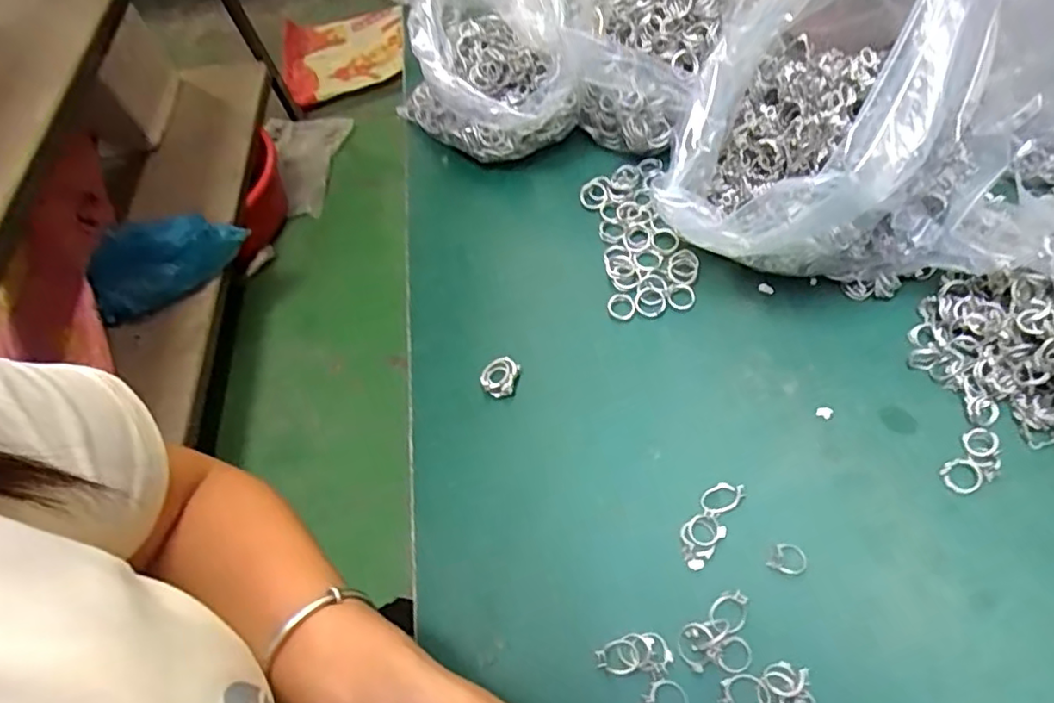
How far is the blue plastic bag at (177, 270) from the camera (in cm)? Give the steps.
Edge pixels: (97, 304), (246, 229)
Actual size ≈ 30.3 cm
Apparent size = √((246 - 97)² + (304 - 229)²) = 167 px
Focal length ≈ 610 px
Depth = focal length × actual size / apparent size = 610 × 30.3 / 167 = 110.7 cm
